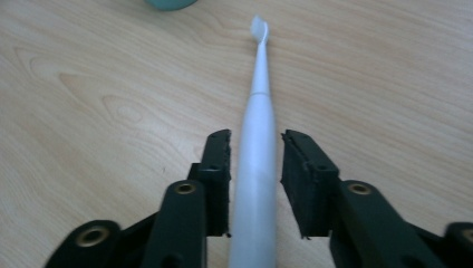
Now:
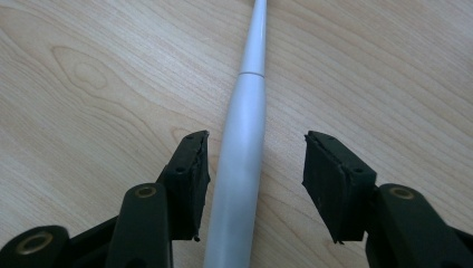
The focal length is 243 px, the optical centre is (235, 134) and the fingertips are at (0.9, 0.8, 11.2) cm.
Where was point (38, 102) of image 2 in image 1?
[86, 136]
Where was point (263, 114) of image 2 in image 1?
[273, 123]
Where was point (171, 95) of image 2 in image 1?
[194, 122]
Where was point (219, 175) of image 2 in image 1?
[238, 175]
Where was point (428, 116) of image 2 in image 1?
[423, 119]
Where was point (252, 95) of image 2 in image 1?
[262, 109]
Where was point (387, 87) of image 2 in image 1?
[378, 101]
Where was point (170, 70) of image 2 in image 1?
[193, 105]
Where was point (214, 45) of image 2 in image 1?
[228, 84]
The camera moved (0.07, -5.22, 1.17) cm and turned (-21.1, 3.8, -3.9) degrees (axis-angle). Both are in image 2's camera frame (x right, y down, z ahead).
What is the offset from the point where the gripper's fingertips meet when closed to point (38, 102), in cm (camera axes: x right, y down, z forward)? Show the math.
In image 1: (86, 136)
Lens distortion: small
Corrected for the turn = (86, 136) rotated by (21.1, -3.8, 3.9) degrees = (53, 28)
Disparity in y = 28 - 102 = -74 px
Pixels from centre = 28 - 134 = -106 px
Depth = (focal length × move down - pixels from centre × move ahead) / disparity = (243 × (-5.22) - (-106) × 1.17) / (-74) = (-1268.46 - (-124.02)) / (-74) = -1144.44 / (-74) = 15.5 cm
Right of the camera = (x - centre x) × depth / focal length = (38 - 235) × 15.5 / 243 = -12.6 cm
Down from the camera = (y - centre y) × depth / focal length = (102 - 134) × 15.5 / 243 = -2.0 cm
From the fingertips = (right, down, depth) - fingertips = (-12.6, -2.0, 15.5) - (0.9, 0.8, 11.2) = (-13.5, -2.8, 4.3) cm
Between the fingers? no
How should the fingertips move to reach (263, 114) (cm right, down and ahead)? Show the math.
In image 1: (273, 123)
Lens distortion: small
Corrected for the turn = (273, 123) rotated by (21.1, -3.8, 3.9) degrees = (263, 30)
Disparity in y = 30 - 114 = -84 px
Pixels from centre = 30 - 134 = -104 px
Depth = (focal length × move down - pixels from centre × move ahead) / disparity = (243 × (-5.22) - (-104) × 1.17) / (-84) = (-1268.46 - (-121.68)) / (-84) = -1146.78 / (-84) = 13.7 cm
Right of the camera = (x - centre x) × depth / focal length = (263 - 235) × 13.7 / 243 = 1.6 cm
Down from the camera = (y - centre y) × depth / focal length = (114 - 134) × 13.7 / 243 = -1.1 cm
From the fingertips = (right, down, depth) - fingertips = (1.6, -1.1, 13.7) - (0.9, 0.8, 11.2) = (0.7, -1.9, 2.5) cm
Between the fingers? no
